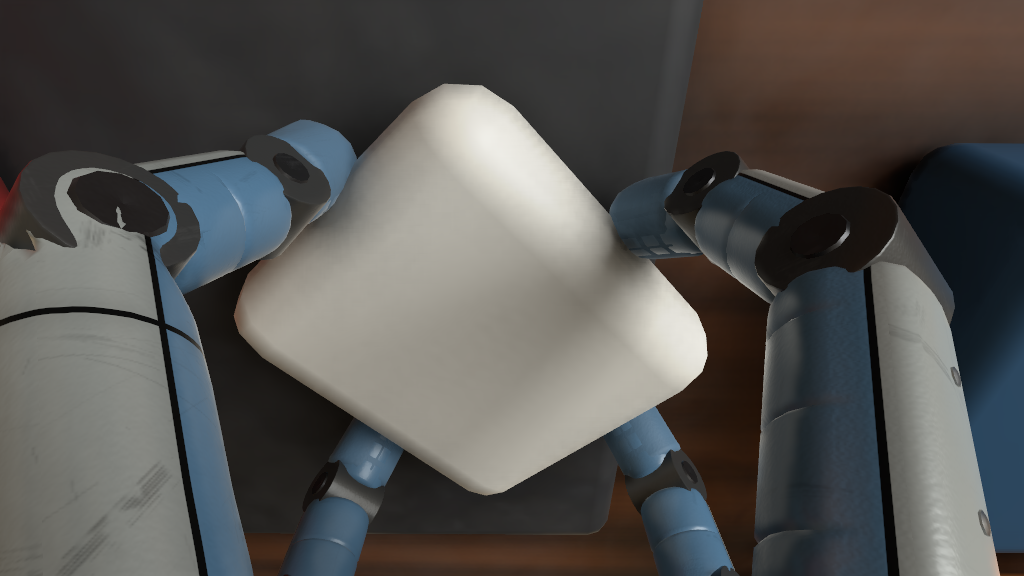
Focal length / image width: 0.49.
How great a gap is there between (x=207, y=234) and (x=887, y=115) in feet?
0.553

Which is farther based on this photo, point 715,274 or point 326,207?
point 715,274

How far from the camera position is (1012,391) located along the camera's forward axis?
129mm

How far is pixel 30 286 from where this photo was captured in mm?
49

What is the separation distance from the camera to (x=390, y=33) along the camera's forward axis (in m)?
0.112

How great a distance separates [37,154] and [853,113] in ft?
0.700

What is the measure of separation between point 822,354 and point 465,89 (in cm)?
7.7

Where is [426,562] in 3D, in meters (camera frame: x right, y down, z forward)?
(-0.045, 0.143, 0.267)

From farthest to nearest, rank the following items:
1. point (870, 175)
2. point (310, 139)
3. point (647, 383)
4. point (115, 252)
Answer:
point (870, 175) > point (647, 383) > point (310, 139) > point (115, 252)

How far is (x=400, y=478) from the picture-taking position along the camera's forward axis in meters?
0.195

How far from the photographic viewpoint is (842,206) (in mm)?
67

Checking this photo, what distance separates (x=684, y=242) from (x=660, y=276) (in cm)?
2.2

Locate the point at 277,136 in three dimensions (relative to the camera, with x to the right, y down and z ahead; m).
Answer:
(-0.044, -0.028, 0.096)

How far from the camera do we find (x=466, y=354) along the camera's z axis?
0.396 feet

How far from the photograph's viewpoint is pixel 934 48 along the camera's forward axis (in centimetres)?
13.3

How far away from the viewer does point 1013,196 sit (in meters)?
0.118

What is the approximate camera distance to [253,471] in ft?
0.632

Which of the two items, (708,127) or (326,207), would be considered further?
(708,127)

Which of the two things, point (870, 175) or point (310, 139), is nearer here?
point (310, 139)

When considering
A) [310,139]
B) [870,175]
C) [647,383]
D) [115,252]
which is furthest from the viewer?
[870,175]

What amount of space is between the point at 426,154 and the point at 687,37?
65 millimetres

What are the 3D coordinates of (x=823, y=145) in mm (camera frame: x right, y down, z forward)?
(90, -41, 147)
